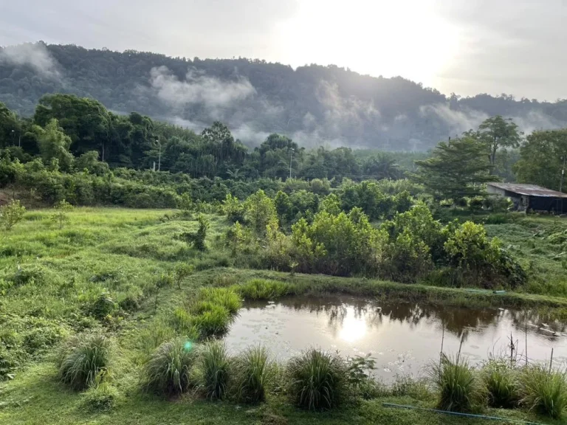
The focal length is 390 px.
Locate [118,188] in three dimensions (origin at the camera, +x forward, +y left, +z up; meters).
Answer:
(23.69, 10.05, 1.46)

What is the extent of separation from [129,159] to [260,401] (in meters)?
36.3

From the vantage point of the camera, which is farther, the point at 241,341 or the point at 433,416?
the point at 241,341

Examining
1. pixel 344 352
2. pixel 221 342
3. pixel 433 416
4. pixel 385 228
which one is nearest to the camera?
pixel 433 416

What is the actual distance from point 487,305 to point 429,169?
1767cm

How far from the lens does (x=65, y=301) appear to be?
25.5 feet

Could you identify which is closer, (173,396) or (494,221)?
(173,396)

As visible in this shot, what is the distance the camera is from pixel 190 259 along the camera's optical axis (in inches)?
486

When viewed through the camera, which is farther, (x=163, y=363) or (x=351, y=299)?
(x=351, y=299)

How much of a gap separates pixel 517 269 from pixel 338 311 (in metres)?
5.94

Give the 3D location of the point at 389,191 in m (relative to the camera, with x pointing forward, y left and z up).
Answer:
(32.84, -8.94, 1.78)

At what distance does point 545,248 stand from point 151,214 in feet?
59.6

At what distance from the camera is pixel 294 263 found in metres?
12.0

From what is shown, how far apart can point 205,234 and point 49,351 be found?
8143 mm

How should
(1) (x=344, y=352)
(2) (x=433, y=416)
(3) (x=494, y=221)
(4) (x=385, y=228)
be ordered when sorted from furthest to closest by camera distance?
(3) (x=494, y=221) > (4) (x=385, y=228) > (1) (x=344, y=352) > (2) (x=433, y=416)

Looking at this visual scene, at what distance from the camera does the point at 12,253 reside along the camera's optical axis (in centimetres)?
1063

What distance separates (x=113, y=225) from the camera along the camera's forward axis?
15.8m

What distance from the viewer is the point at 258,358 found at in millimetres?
5320

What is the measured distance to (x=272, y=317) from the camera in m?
9.09

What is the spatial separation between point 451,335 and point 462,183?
1878 centimetres

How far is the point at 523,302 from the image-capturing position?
33.3 ft

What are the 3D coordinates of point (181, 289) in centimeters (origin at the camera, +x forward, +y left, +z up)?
(989, 260, -196)

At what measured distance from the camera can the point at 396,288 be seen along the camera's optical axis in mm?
10797
